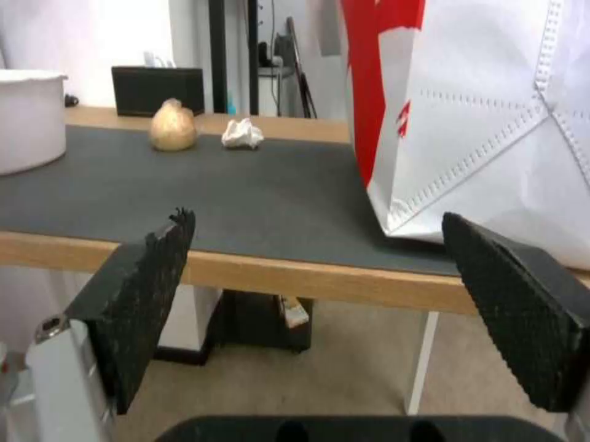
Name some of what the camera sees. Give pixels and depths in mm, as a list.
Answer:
- crumpled tissue (242, 133): 530 mm

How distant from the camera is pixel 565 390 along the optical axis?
0.071 m

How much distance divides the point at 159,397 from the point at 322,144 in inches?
38.79

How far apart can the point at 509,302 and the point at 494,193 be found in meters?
0.175

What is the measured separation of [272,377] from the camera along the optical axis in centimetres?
120.2

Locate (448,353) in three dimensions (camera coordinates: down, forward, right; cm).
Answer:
(43.2, 127.2, 64.5)

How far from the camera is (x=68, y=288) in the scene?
1.134m

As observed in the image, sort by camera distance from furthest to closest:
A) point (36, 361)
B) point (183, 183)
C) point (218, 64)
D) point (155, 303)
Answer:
point (218, 64), point (183, 183), point (155, 303), point (36, 361)

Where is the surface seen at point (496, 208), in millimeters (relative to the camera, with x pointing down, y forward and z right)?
(-6, 234, 156)

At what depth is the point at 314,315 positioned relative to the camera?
1492mm

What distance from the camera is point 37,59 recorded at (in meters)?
0.912

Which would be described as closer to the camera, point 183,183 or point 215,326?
point 183,183

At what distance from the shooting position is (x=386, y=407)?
44.37 inches

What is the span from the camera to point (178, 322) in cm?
120.1

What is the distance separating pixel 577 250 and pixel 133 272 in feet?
1.016

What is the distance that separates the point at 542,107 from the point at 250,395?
113.7cm

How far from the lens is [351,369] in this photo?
4.119 feet

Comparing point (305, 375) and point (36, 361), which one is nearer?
point (36, 361)
